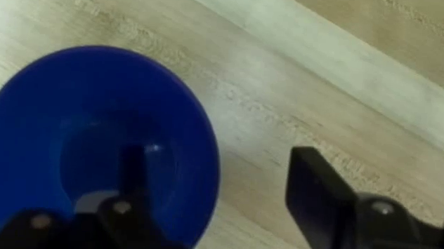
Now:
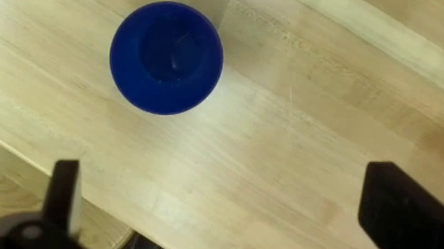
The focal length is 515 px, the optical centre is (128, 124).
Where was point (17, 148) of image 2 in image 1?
out of view
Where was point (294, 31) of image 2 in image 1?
[332, 139]
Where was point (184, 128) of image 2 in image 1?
out of view
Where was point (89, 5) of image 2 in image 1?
out of view
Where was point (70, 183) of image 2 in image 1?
on the gripper
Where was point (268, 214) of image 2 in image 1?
out of view
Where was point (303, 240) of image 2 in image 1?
out of view
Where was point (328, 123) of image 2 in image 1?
out of view
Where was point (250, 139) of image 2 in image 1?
out of view
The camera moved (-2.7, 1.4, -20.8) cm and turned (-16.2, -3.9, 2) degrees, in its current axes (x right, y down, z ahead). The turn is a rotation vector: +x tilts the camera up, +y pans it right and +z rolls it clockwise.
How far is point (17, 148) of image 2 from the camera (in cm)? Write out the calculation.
Match in image 1: out of view, so can't triangulate
Estimated depth ≈ 49.8 cm
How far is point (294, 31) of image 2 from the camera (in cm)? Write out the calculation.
Match in image 1: (332, 139)
Lens distortion: small
Without the rotation = (332, 139) rotated by (16.2, 3.9, -2) degrees = (380, -20)
Parallax in x = 380 - 294 = 86 px
Pixels from centre = 380 - 128 = 252 px
Depth = (focal length × move right - pixels from centre × move ahead) / parallax = (515 × (-2.7) - 252 × (-20.8)) / 86 = (-1390.5 - (-5241.6)) / 86 = 3851.1 / 86 = 44.8 cm
